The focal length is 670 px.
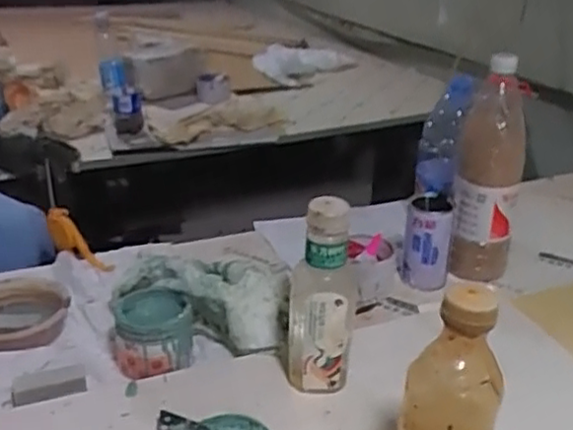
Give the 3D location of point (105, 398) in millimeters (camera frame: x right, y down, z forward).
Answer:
(-182, 185, 682)

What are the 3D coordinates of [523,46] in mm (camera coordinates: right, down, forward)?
(507, -360, 1414)

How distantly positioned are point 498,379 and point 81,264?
2.213ft

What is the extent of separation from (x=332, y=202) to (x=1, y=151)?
0.971m

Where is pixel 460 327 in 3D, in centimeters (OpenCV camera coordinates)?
(12.4, 8.1, 47.5)

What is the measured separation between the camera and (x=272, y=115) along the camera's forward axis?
1533mm

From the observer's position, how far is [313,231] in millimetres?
620

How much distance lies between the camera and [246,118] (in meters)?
1.470

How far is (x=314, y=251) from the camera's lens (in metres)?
0.630

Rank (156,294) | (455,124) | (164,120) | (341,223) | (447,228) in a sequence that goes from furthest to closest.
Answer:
1. (164,120)
2. (455,124)
3. (447,228)
4. (156,294)
5. (341,223)

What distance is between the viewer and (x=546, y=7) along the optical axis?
1.369 metres

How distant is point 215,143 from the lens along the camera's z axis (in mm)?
1487

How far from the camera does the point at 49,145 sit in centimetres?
137.7

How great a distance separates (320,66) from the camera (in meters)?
2.065

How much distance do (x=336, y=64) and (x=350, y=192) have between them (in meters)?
0.401

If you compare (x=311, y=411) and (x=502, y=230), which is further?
(x=502, y=230)

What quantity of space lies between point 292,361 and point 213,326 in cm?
13.6

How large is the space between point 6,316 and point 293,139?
903 mm

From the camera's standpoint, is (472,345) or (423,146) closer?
(472,345)

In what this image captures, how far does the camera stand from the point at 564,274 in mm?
948

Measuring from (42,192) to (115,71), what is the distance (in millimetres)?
490

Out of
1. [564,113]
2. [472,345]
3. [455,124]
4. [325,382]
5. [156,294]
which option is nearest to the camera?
[472,345]

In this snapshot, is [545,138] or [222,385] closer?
[222,385]
